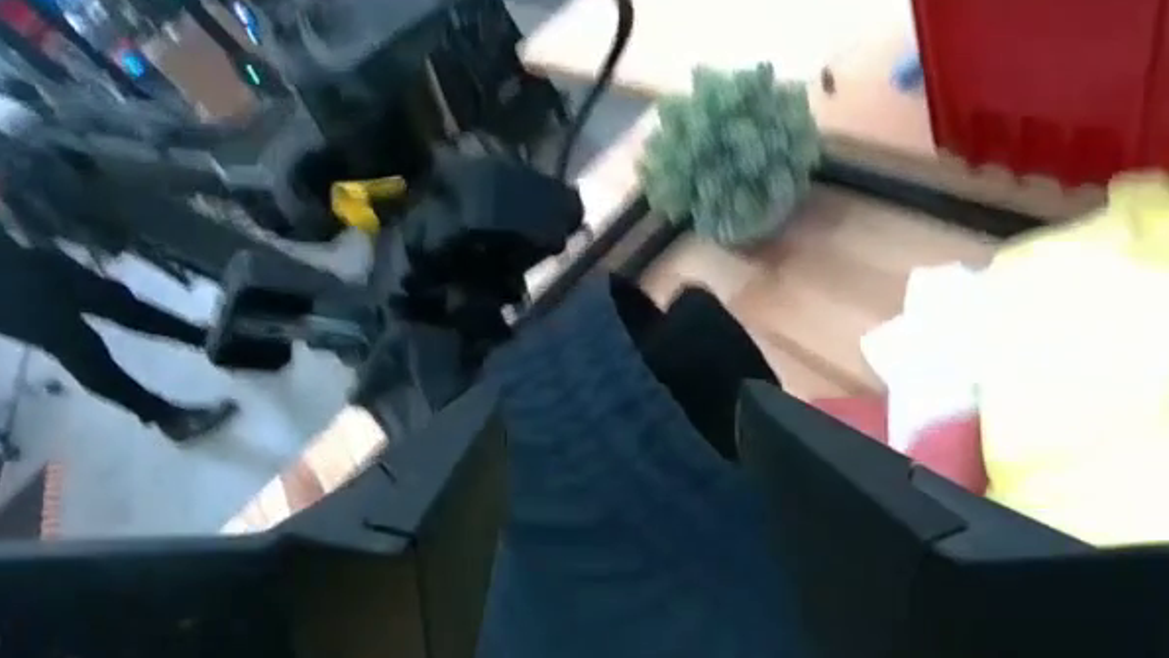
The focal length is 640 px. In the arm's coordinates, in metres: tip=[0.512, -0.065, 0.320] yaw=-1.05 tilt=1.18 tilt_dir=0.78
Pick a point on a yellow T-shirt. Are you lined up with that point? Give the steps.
Yellow T-shirt: pixel (1095, 289)
Where the gripper would land, going straight down: below the image
Offset right in the image ≈ 0.140 m
Offset up in the image ≈ 0.162 m
Image right, in the arm's axes = (cos(yaw), sin(yaw)) = (cos(-1.05), sin(-1.05)) = (0.498, -0.867)
Image up, in the arm's axes = (-sin(yaw), cos(yaw)) = (0.867, 0.498)
Move = offset right · image right + offset up · image up = 0.140 · (0.498, -0.867) + 0.162 · (0.867, 0.498) = (0.210, -0.041) m
Target = tip + move = (0.512, -0.065) + (0.210, -0.041) = (0.722, -0.106) m
Length of the move = √(0.210² + (-0.041)²) = 0.214 m
Lined up (within 0.02 m)? 0.214 ≥ 0.02, so no
